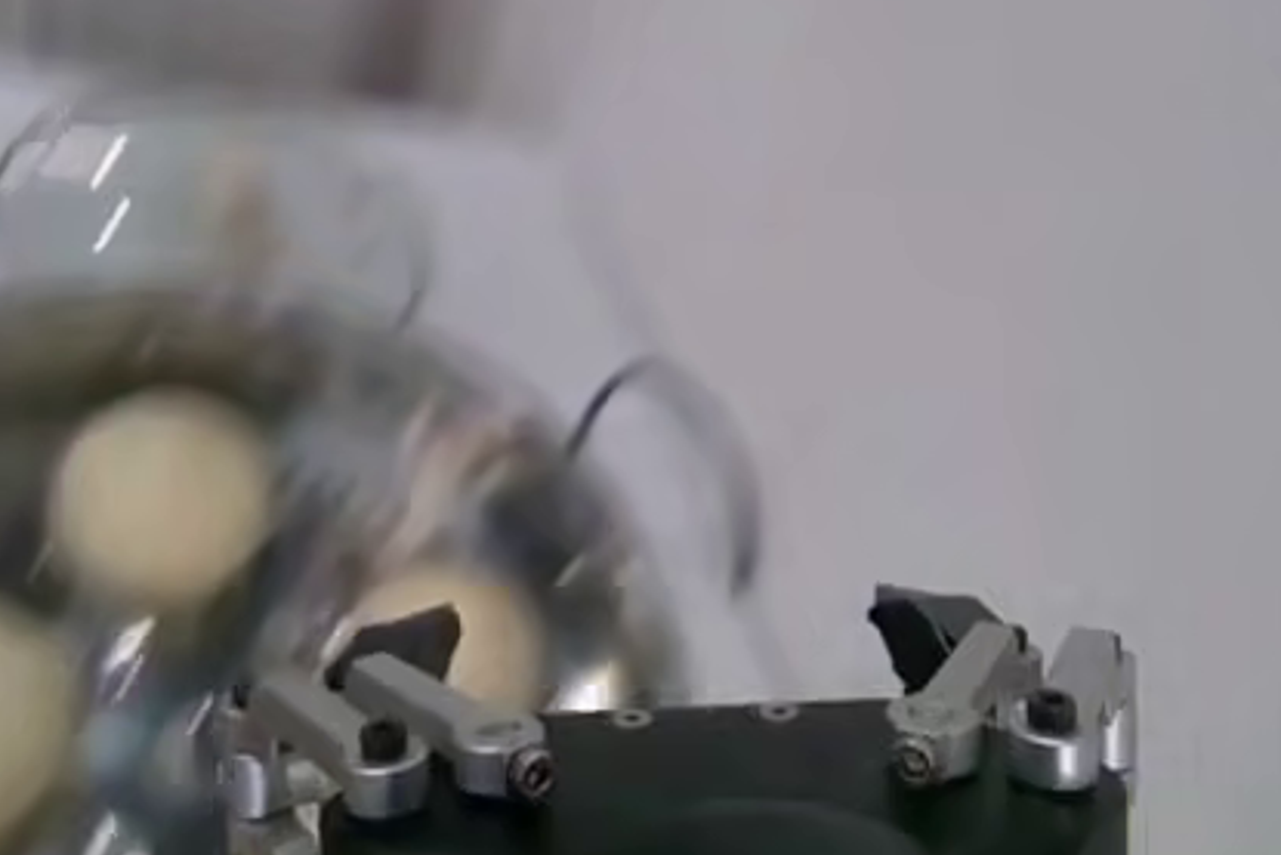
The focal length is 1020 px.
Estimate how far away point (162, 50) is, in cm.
107.9
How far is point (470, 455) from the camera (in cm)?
41.5
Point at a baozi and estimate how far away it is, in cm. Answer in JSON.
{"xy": [158, 492], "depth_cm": 36.4}
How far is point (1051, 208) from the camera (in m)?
0.478
